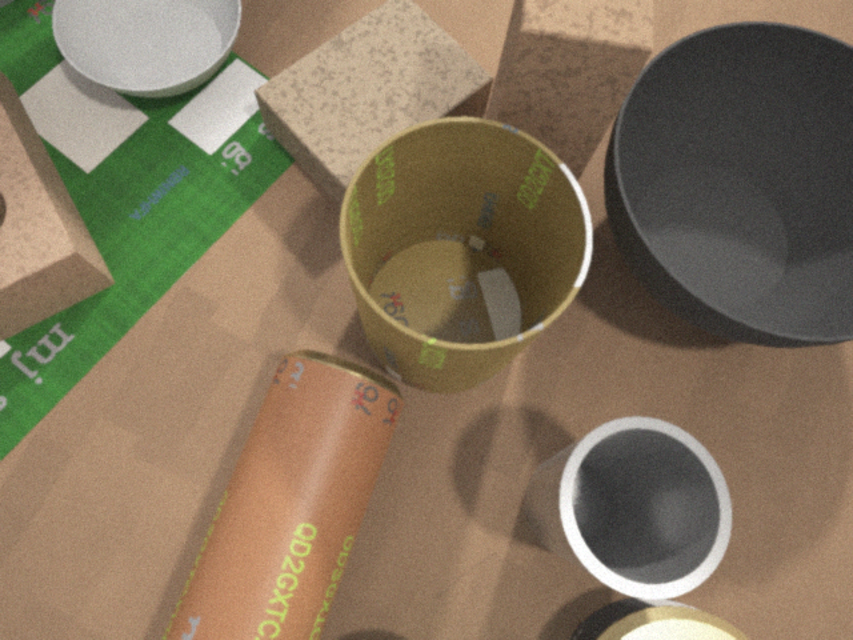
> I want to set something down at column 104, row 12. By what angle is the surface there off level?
53 degrees
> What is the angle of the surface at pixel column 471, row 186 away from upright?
2 degrees
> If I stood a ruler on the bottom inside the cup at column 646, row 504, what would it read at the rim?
81 mm
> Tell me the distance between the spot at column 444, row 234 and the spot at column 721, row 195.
143 mm
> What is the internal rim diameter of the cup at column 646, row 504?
47 mm
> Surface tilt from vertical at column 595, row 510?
90 degrees
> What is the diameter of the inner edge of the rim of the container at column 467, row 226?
79 mm
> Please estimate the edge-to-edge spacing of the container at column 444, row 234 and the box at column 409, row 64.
28 mm
